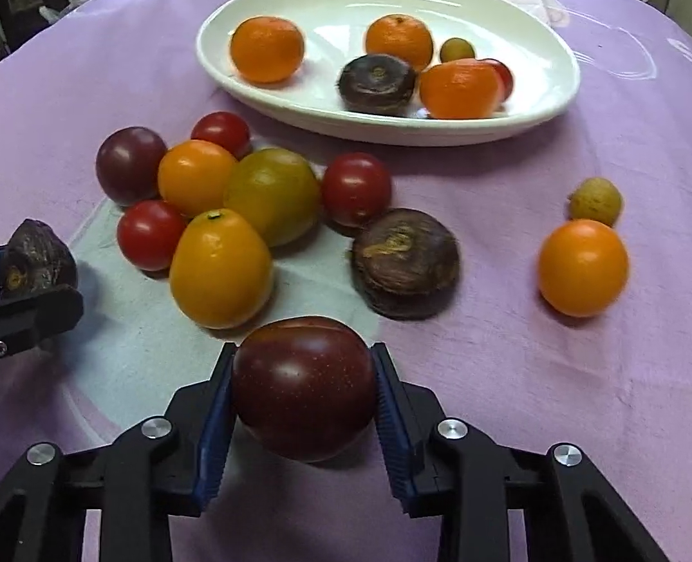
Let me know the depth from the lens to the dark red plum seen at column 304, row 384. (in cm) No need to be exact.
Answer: Approx. 9 cm
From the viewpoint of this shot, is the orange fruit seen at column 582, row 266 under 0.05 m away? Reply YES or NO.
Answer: NO
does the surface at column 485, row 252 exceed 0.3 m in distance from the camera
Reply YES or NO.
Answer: NO
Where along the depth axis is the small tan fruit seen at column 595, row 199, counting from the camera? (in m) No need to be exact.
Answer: Approx. 0.15 m
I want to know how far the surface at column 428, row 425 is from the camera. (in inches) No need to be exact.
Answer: Approx. 3 in
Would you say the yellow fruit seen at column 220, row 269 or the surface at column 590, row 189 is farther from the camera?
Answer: The surface at column 590, row 189
